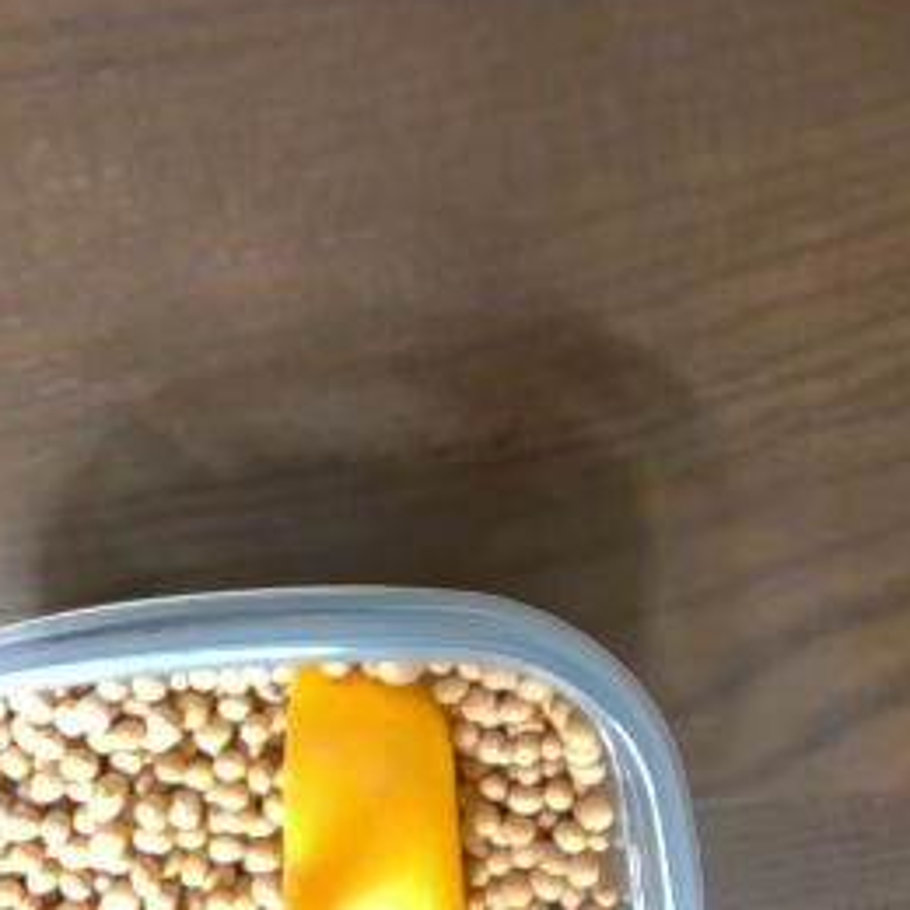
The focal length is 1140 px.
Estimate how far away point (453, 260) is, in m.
0.27
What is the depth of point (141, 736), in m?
0.22
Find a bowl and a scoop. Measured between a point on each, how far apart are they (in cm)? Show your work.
Bowl: pixel (337, 624), depth ≈ 20.7 cm
Scoop: pixel (376, 880), depth ≈ 20.5 cm
Offset in the image plane ≈ 4.6 cm
Depth offset = 20.7 − 20.5 = 0.2 cm
Total distance = √(offset in the image plane² + depth offset²) = √(4.6² + 0.2²) = 4.6 cm
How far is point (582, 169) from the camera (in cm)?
26.6
